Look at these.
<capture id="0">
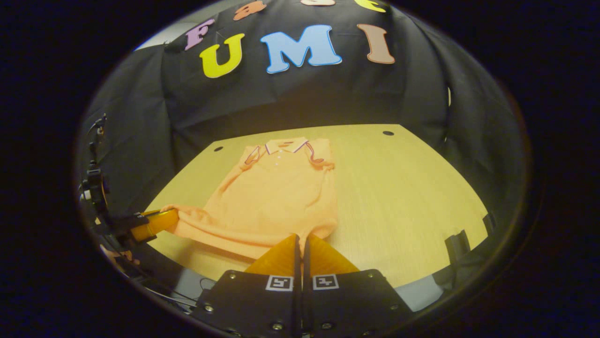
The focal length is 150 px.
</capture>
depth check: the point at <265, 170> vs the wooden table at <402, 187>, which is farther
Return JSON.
{"answer": "point at <265, 170>"}
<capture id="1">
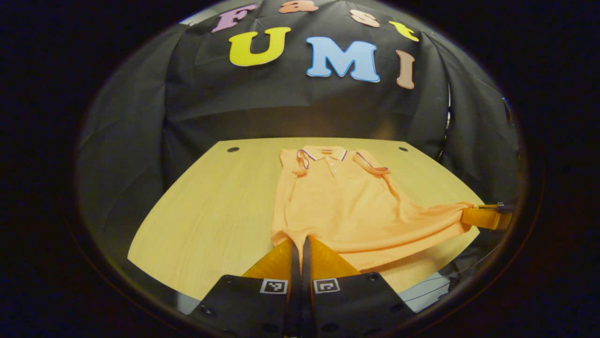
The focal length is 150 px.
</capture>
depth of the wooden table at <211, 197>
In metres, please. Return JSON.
{"answer_m": 0.341}
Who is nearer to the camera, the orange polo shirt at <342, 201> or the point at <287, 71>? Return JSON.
{"answer": "orange polo shirt at <342, 201>"}
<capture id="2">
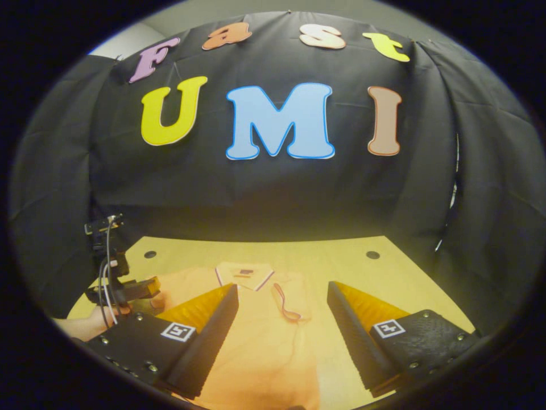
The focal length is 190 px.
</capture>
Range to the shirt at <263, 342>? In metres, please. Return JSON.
{"answer_m": 0.269}
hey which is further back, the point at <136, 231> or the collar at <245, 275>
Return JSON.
{"answer": "point at <136, 231>"}
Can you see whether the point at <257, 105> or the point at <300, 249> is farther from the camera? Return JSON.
{"answer": "point at <300, 249>"}
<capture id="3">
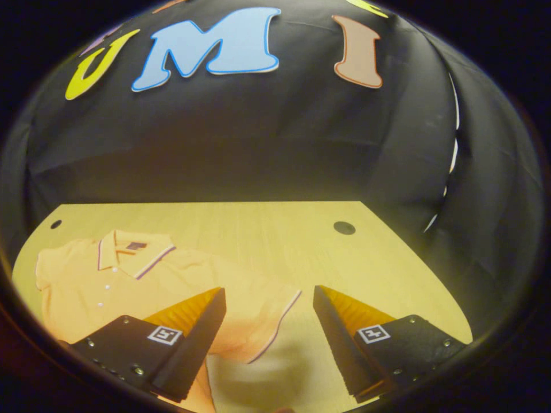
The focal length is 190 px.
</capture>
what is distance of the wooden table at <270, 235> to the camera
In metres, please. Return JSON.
{"answer_m": 0.354}
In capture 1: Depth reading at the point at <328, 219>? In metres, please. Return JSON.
{"answer_m": 0.293}
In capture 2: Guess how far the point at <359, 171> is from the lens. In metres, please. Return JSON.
{"answer_m": 0.571}
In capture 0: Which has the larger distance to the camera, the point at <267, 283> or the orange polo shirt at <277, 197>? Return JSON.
{"answer": "orange polo shirt at <277, 197>"}
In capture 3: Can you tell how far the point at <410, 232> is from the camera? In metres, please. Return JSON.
{"answer_m": 0.502}
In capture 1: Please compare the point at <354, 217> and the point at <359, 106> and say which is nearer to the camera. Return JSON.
{"answer": "point at <354, 217>"}
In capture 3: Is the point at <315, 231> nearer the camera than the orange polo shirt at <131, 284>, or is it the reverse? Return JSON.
{"answer": "orange polo shirt at <131, 284>"}
